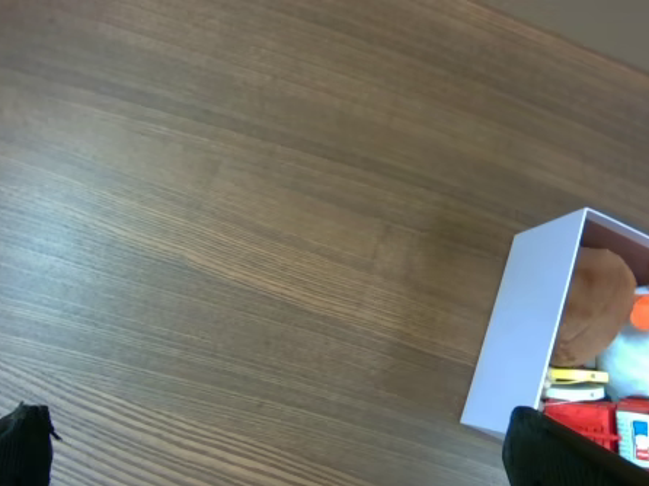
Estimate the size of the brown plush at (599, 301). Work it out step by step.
Physical span ≈ 9.2 cm
Edge pixels: (584, 363), (612, 253)
Span in the image = sqrt((612 - 584)^2 + (363 - 253)^2) = 114 px
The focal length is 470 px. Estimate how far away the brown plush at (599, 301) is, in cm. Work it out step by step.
Depth = focal length * physical span / span in the image = 470 * 9.2 / 114 = 37.9 cm
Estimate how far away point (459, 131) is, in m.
0.477
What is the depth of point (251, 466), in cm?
38.3
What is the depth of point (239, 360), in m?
0.398
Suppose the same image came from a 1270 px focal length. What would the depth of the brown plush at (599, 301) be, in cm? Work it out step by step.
Depth = focal length * physical span / span in the image = 1270 * 9.2 / 114 = 102.5 cm
